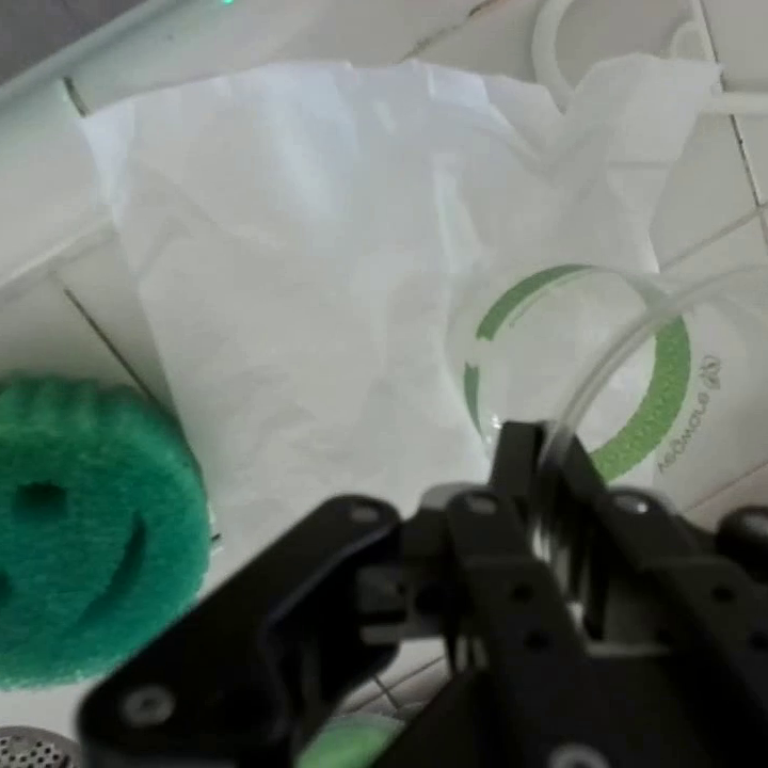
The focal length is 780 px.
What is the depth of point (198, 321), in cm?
25.6
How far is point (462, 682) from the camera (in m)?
0.092
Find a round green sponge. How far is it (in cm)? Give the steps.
Location: (34, 544)
Edges: (12, 374), (47, 686)
Size in pixels = √((47 − 12)² + (686 − 374)²) = 314 px
True size ≈ 10.0 cm
Depth = focal length × true size ÷ size in pixels = 780 × 10.0 ÷ 314 = 24.8 cm
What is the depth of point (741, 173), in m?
0.282
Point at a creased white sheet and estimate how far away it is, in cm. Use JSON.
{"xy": [303, 246], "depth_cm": 25.5}
